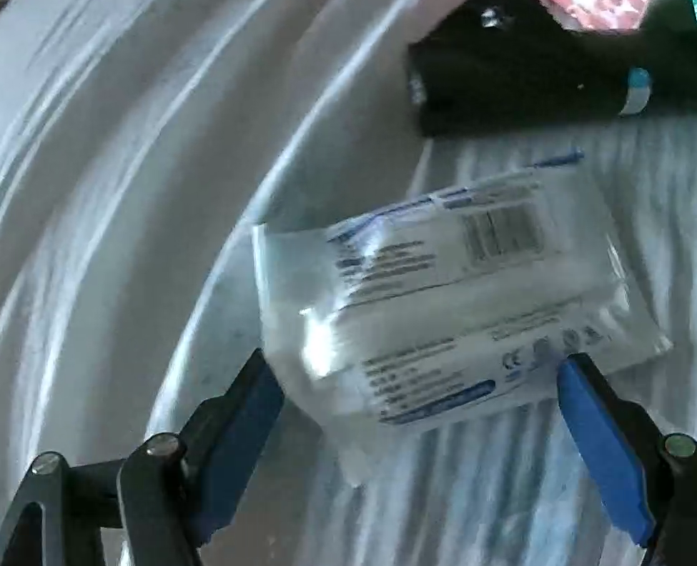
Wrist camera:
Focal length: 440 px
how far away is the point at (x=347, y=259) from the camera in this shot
11.7 cm.
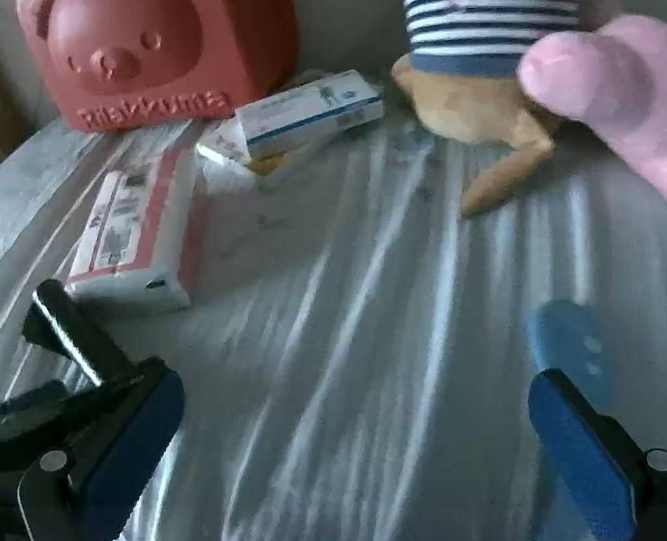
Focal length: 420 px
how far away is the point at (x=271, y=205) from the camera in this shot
31.4 cm.
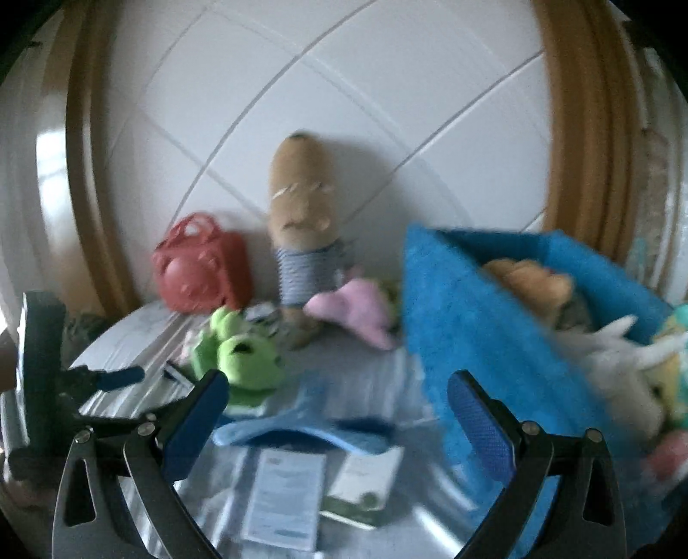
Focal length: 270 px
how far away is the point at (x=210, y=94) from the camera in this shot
53.6 cm.
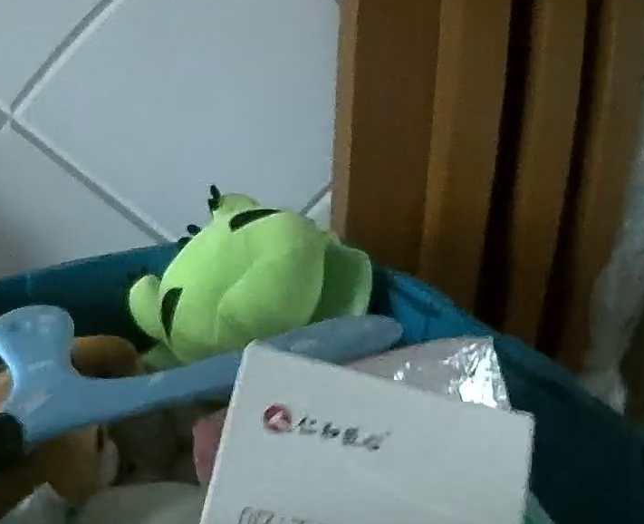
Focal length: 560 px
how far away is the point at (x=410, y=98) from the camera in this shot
71.4 cm.
